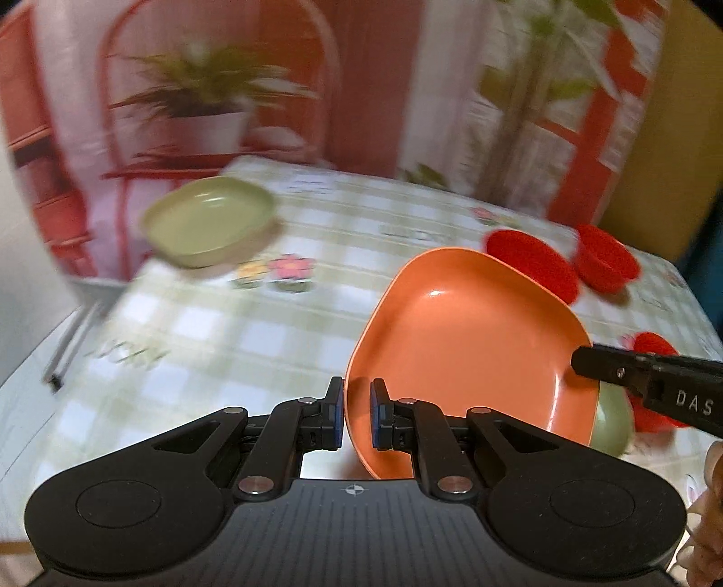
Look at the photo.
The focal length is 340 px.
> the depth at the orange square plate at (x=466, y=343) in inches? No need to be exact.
7
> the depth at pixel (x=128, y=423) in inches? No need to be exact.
7
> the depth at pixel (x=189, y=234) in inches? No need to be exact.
12
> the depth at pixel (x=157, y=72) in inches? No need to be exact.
13
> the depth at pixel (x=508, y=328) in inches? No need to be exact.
7
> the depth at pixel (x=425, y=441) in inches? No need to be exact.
3
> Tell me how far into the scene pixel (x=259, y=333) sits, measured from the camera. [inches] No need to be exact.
9
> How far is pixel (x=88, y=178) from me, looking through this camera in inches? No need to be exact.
17
